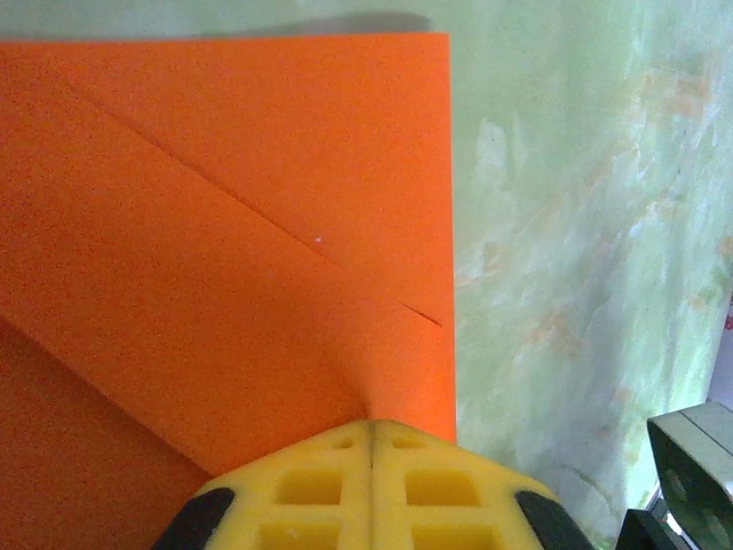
The surface at (674, 442) is at a depth of 0.14 metres.
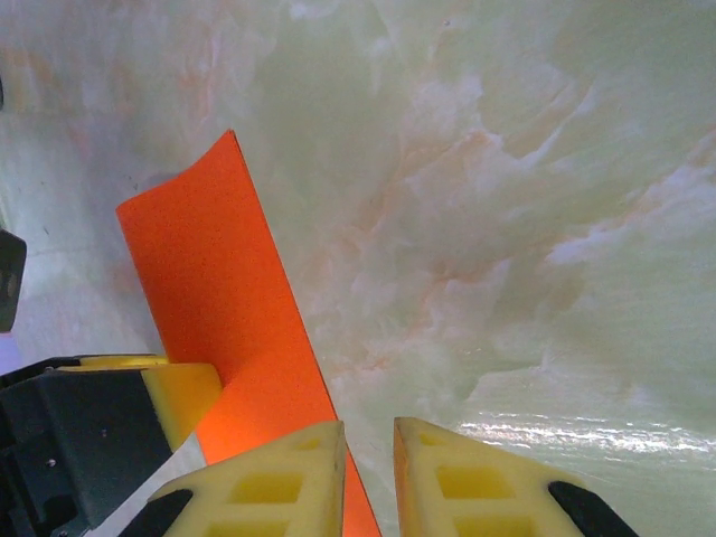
The surface at (563, 365) is at a depth of 0.11 metres.
